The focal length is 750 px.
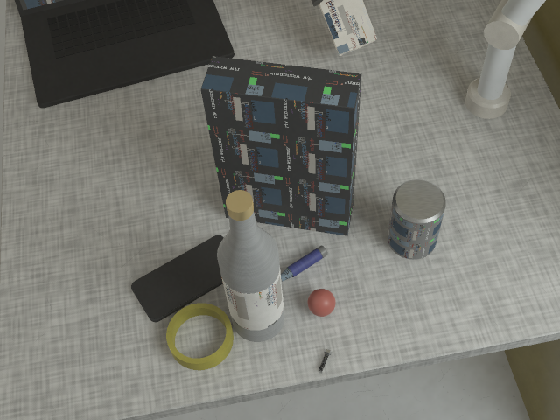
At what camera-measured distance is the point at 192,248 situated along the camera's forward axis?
1.146 m

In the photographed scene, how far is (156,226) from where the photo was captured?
3.866ft

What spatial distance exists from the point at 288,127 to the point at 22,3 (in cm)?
74.6

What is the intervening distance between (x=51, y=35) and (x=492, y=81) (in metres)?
0.803

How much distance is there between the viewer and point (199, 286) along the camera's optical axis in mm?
1107

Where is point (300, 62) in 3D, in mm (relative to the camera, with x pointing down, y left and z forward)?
(-266, -37, 1357)

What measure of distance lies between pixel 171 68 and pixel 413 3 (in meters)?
0.477

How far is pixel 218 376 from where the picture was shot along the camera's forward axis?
1038 millimetres

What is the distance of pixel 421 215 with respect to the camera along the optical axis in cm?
103.7

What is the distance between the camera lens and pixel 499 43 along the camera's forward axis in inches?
44.49

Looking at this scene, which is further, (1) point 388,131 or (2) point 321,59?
(2) point 321,59

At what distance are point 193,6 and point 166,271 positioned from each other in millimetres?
571

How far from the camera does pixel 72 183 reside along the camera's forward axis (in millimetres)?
1232

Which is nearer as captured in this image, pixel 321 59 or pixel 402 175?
pixel 402 175

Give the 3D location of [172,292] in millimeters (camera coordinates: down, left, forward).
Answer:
(121, 157, 1104)

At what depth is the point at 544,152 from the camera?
1222mm

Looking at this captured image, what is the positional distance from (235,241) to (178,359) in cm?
24.5

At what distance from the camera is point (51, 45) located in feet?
4.572

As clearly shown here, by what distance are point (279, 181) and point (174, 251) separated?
210mm

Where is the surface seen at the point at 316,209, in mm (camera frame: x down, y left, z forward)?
(-1, -53, 1107)
